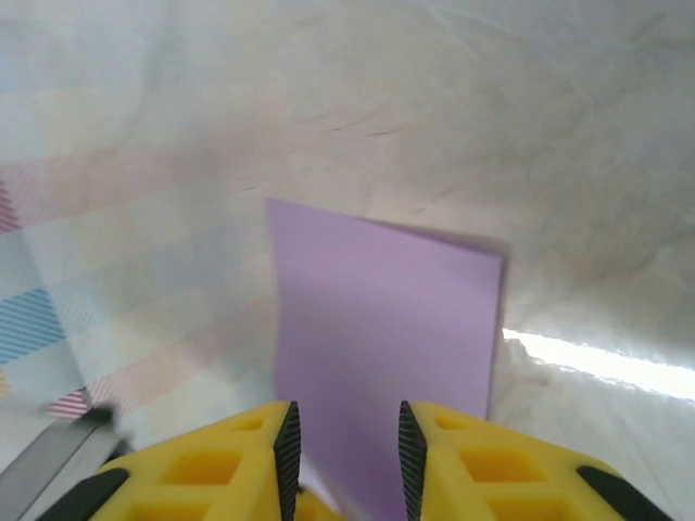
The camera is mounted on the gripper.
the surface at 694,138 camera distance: 8 cm
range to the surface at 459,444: 7 cm
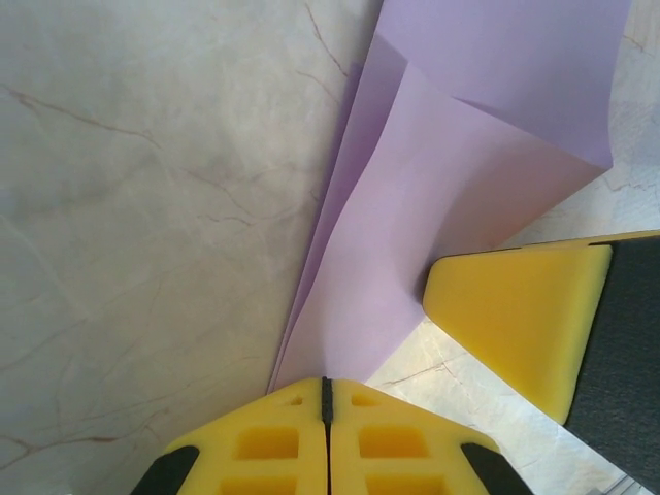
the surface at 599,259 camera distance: 7 cm
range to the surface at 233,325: 8 cm
